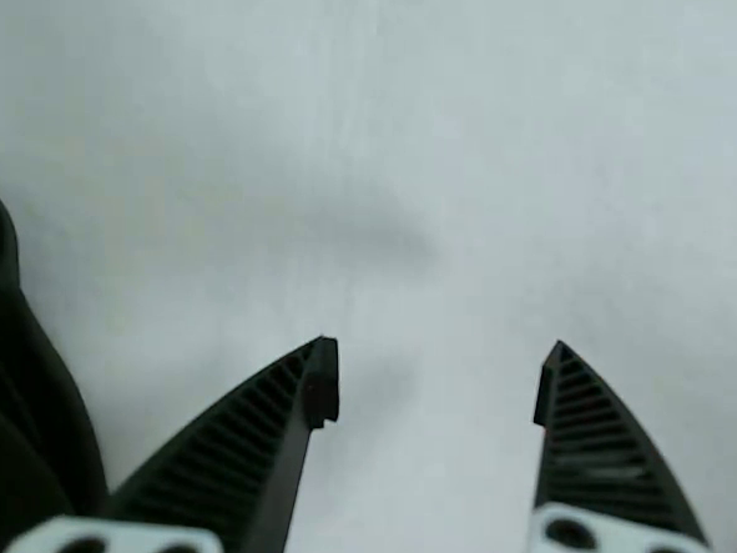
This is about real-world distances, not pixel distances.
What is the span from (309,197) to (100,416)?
9.0 cm

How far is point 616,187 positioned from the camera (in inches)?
6.26

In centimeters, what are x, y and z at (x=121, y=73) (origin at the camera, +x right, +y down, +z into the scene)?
(-6.9, -5.7, 15.8)

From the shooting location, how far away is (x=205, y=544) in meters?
0.072

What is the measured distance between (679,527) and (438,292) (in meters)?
0.094

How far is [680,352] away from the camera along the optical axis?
16.4 cm

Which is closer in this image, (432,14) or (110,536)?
(110,536)

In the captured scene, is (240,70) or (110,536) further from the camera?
(240,70)

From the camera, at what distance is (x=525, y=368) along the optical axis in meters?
0.165

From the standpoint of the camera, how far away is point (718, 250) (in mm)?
160

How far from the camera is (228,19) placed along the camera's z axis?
15.6cm

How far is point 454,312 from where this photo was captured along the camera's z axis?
163 mm

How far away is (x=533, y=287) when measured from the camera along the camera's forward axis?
162mm

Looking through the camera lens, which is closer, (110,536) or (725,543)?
(110,536)

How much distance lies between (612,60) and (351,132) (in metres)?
0.074

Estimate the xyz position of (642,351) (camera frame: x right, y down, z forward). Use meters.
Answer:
(0.079, 0.022, 0.164)

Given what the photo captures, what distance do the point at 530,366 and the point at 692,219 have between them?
0.200 feet

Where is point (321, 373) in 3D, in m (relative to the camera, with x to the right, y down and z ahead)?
(-0.010, 0.021, 0.119)

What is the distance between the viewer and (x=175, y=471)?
0.088 meters

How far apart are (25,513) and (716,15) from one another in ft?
0.775

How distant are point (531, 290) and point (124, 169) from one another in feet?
0.399
